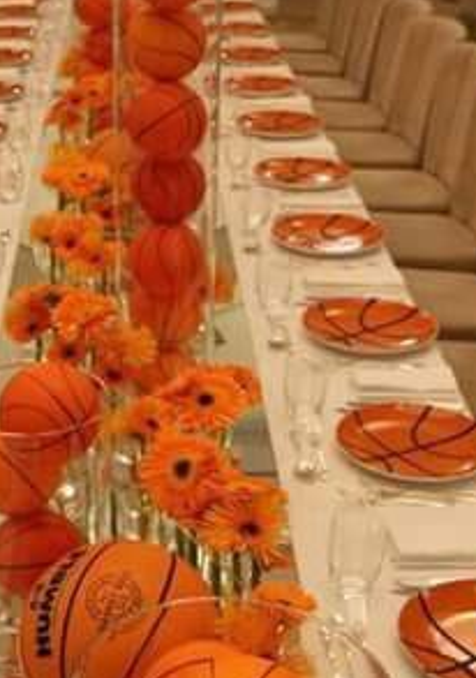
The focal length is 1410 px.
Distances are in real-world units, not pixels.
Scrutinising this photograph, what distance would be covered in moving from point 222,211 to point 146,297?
3.55ft

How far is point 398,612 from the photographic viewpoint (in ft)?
5.61

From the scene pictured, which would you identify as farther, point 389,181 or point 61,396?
point 389,181

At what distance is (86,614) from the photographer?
44.7 inches

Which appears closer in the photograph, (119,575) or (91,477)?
(119,575)

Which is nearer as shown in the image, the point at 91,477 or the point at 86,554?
the point at 86,554

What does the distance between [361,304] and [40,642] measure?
5.13ft

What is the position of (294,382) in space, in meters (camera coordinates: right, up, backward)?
(0.09, -0.07, -2.21)

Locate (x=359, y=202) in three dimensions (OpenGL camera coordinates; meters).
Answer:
(0.28, 0.32, -3.37)

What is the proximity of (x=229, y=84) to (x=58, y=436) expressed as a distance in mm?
3271

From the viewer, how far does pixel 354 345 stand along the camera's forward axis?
2486 mm

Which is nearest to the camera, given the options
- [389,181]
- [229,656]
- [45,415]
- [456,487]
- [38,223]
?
[229,656]

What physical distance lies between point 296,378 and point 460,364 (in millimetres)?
927

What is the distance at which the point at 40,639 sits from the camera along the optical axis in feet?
3.83

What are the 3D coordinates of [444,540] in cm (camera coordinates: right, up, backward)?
(27, -27, -186)

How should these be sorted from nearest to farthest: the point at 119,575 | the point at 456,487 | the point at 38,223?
the point at 119,575 < the point at 456,487 < the point at 38,223

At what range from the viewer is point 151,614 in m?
1.04

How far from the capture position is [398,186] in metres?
4.39

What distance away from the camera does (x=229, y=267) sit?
9.57 feet

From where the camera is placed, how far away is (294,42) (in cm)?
645

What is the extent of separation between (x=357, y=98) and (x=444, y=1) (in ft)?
14.6

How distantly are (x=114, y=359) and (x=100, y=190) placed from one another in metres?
0.86

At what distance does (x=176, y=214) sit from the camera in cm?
225
